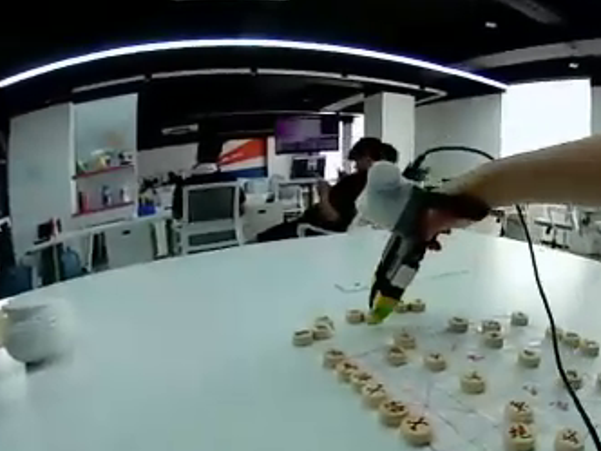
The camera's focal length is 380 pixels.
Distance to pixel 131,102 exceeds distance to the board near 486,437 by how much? 12.0 ft.
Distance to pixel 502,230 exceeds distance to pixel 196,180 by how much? 4.7 ft.
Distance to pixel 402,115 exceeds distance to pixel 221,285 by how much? 18.5 ft.
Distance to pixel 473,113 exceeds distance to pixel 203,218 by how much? 9.2 ft.
